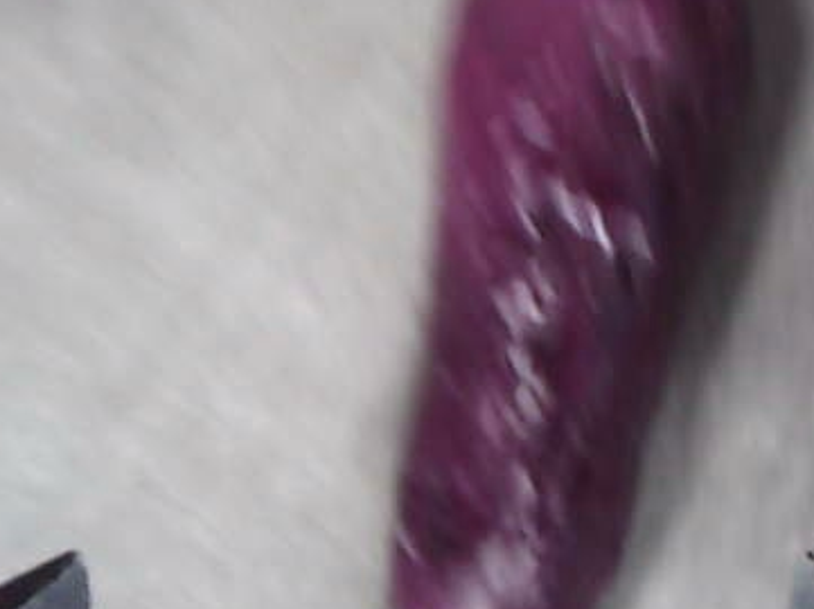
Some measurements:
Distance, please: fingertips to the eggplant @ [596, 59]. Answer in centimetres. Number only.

7.2

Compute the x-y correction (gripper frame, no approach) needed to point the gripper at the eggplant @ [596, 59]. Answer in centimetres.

1.9 right and 6.4 up

